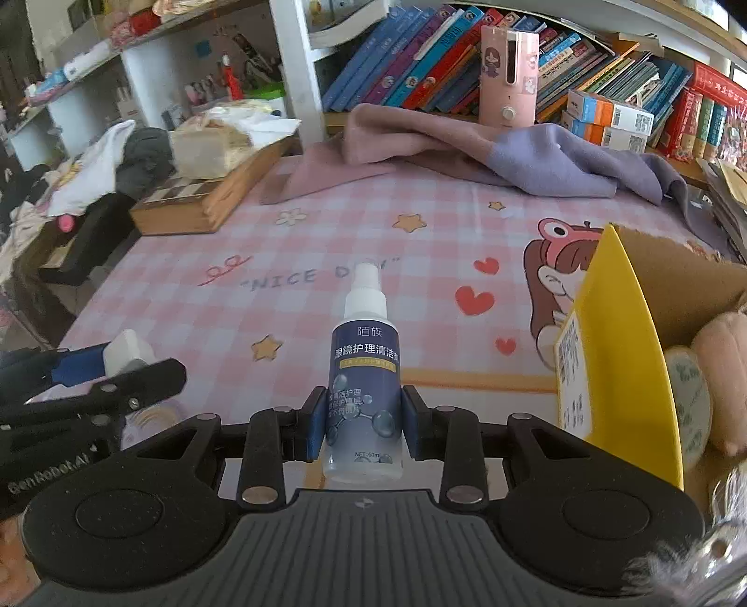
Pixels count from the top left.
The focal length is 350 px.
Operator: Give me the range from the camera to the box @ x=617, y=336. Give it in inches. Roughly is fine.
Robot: 6 inches.
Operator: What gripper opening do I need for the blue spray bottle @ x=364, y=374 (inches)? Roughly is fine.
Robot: 1 inch.
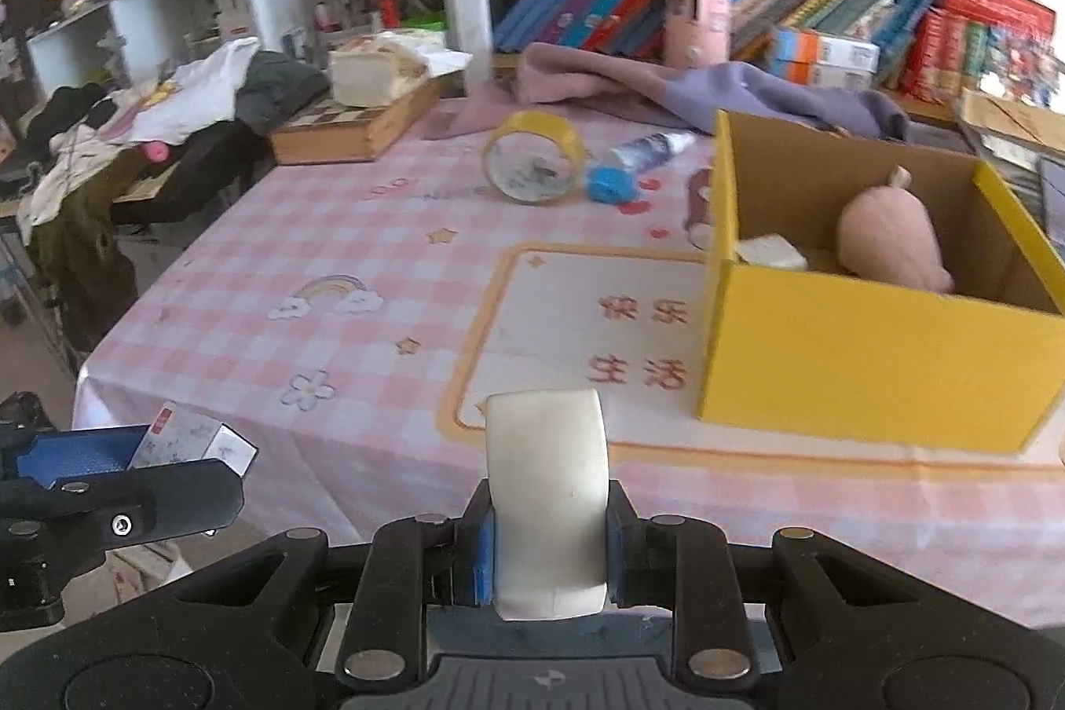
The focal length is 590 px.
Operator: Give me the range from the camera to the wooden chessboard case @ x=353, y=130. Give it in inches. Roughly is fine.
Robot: 25 inches.
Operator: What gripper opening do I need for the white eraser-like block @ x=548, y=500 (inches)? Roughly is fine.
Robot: 1 inch.
